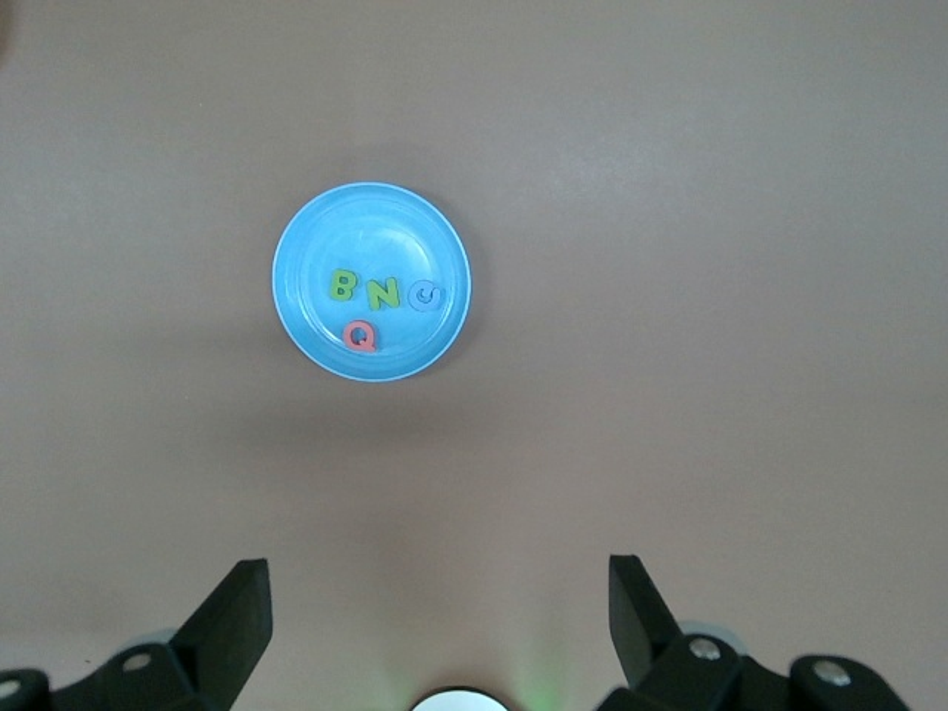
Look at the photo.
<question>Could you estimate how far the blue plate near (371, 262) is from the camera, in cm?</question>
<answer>58.7 cm</answer>
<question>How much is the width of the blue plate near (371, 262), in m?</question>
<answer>0.197 m</answer>
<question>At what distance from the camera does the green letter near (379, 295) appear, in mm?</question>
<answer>587 mm</answer>
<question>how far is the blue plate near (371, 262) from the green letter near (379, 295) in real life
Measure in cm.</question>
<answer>3.5 cm</answer>
